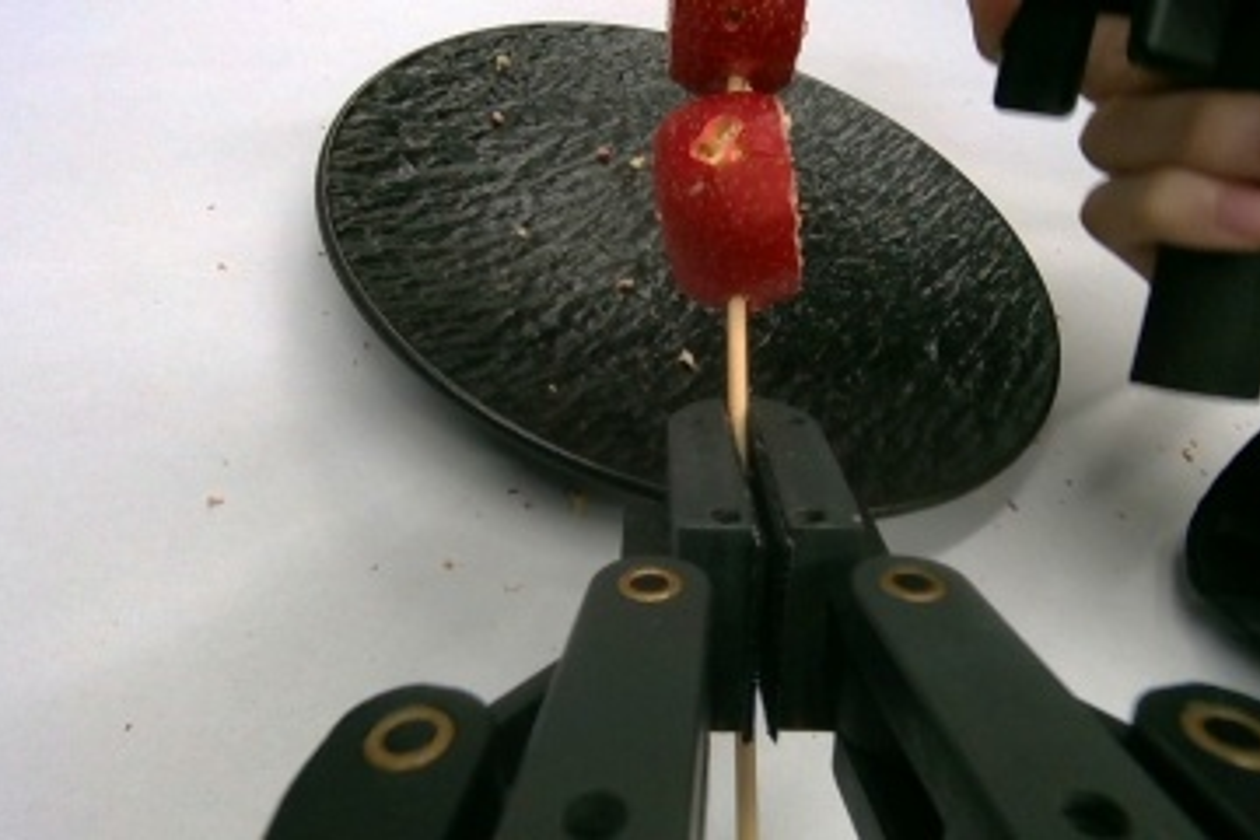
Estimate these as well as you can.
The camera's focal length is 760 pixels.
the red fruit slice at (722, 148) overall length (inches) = 1.0
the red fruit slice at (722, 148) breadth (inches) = 0.7
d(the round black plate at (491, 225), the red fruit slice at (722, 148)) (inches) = 4.9
